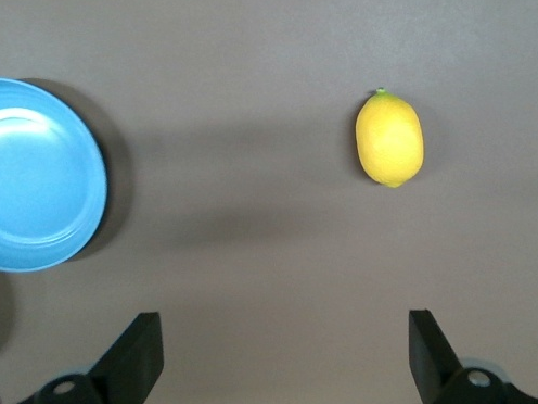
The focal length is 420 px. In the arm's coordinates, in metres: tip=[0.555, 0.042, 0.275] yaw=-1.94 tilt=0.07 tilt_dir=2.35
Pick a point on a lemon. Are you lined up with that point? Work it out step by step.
Lemon: pixel (387, 128)
Where the gripper would land: (308, 172)
Gap right in the picture ≈ 0.073 m
Gap up in the picture ≈ 0.051 m
Picture right, in the arm's axes = (cos(yaw), sin(yaw)) = (cos(-1.94), sin(-1.94)) = (-0.361, -0.933)
Picture up, in the arm's axes = (-sin(yaw), cos(yaw)) = (0.933, -0.361)
Move = gap right · picture right + gap up · picture up = 0.073 · (-0.361, -0.933) + 0.051 · (0.933, -0.361) = (0.021, -0.087) m
Goal = tip + move = (0.555, 0.042) + (0.021, -0.087) = (0.576, -0.045) m
Length of the move = √(0.021² + (-0.087)²) = 0.089 m
Lined up (within 0.02 m)? 0.089 ≥ 0.02, so no
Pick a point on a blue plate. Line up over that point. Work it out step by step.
Blue plate: pixel (35, 173)
Where the gripper would land: (308, 172)
Gap right in the picture ≈ -0.284 m
Gap up in the picture ≈ 0.004 m
Picture right, in the arm's axes = (cos(yaw), sin(yaw)) = (cos(-1.94), sin(-1.94)) = (-0.361, -0.933)
Picture up, in the arm's axes = (-sin(yaw), cos(yaw)) = (0.933, -0.361)
Move = gap right · picture right + gap up · picture up = -0.284 · (-0.361, -0.933) + 0.004 · (0.933, -0.361) = (0.106, 0.264) m
Goal = tip + move = (0.555, 0.042) + (0.106, 0.264) = (0.661, 0.306) m
Length of the move = √(0.106² + 0.264²) = 0.284 m
Lined up to begin with (within 0.02 m)? 0.284 ≥ 0.02, so no
